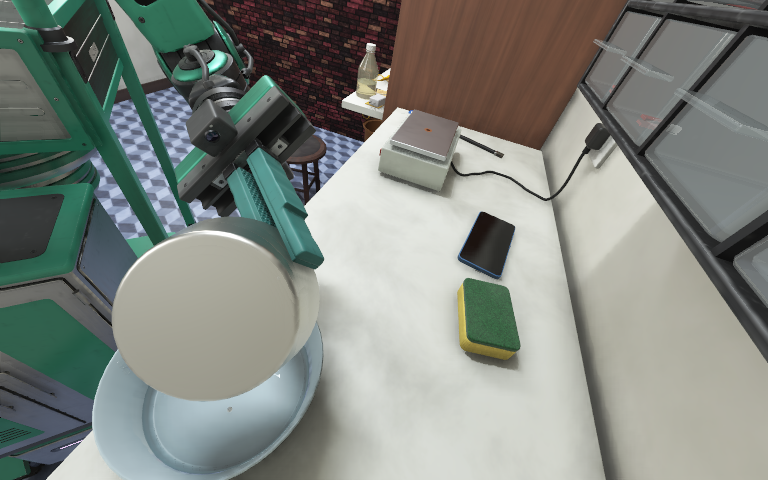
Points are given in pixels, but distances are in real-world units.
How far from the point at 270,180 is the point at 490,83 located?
845 millimetres

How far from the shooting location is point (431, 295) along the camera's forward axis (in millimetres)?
405

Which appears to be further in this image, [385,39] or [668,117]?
[385,39]

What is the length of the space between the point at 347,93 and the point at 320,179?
800 millimetres

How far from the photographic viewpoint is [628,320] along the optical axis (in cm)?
34.2

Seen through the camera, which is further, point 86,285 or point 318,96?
point 318,96

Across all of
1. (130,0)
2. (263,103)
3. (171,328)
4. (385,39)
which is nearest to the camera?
(171,328)

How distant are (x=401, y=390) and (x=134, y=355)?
0.788ft

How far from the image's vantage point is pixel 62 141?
0.466 meters

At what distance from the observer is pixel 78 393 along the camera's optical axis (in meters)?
0.583

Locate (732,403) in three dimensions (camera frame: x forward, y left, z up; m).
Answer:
(0.219, -0.270, -0.127)

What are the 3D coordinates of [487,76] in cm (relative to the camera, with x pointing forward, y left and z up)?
(82.6, -30.2, 47.8)

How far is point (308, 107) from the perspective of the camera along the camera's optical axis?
2414mm

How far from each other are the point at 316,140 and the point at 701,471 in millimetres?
1677

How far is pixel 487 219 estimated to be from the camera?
1.785 ft

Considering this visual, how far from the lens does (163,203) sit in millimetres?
1554

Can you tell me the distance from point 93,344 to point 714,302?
0.868 meters

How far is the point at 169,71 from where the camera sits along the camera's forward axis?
13.56 inches

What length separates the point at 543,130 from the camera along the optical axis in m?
0.868

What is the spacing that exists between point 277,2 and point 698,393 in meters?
2.703

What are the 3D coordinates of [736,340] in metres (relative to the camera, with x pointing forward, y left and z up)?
(0.230, -0.287, -0.082)

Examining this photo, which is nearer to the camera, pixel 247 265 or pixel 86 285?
pixel 247 265

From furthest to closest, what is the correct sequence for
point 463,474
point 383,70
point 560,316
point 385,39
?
point 383,70, point 385,39, point 560,316, point 463,474
